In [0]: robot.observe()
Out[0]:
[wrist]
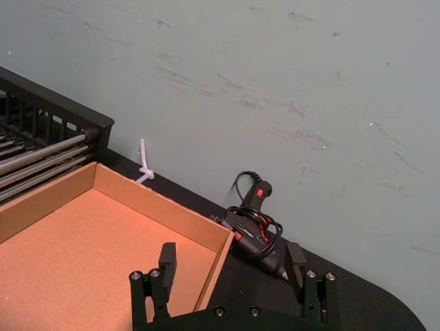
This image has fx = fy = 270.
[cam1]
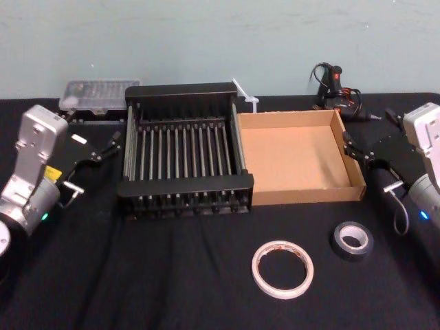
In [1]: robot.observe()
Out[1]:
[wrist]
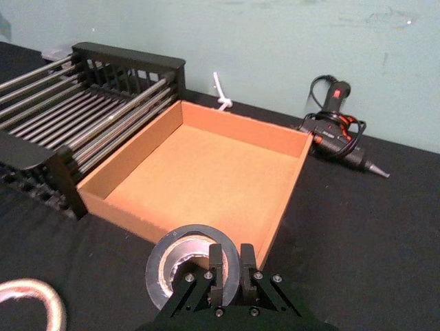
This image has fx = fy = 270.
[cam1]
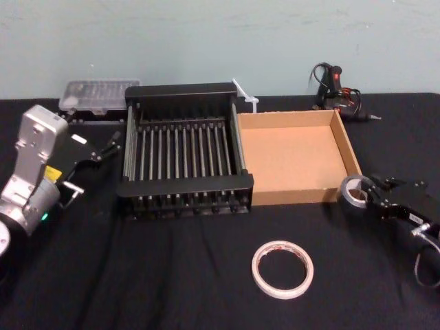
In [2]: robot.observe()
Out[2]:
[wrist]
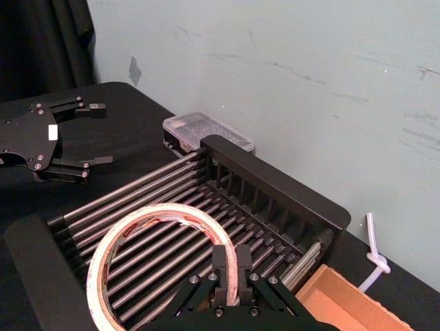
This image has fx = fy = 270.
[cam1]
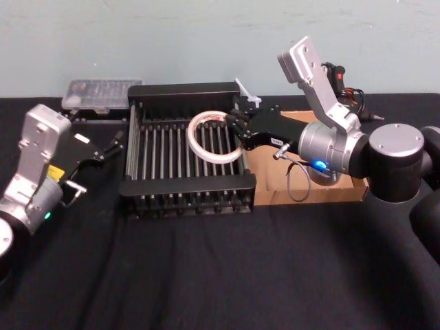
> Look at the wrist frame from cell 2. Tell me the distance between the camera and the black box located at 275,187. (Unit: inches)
12.1 inches
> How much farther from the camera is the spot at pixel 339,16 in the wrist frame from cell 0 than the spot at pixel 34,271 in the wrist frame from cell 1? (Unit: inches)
2.6 inches
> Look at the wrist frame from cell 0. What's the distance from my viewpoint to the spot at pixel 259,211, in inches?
14.1 inches
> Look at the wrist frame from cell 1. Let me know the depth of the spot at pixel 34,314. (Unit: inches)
8.7 inches
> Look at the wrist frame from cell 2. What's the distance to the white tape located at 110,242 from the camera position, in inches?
7.0 inches
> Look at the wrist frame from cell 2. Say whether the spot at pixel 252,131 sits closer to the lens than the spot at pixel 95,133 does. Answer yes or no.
yes
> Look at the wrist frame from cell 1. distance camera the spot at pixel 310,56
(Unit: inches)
15.4 inches
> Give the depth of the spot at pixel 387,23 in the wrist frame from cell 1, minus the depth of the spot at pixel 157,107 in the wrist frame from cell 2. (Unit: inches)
-12.6 inches
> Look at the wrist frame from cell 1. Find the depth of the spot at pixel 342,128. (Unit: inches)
13.9 inches
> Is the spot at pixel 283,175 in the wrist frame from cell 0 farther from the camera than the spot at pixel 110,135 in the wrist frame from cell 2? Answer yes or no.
no
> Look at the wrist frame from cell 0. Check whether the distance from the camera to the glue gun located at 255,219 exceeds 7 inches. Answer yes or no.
yes
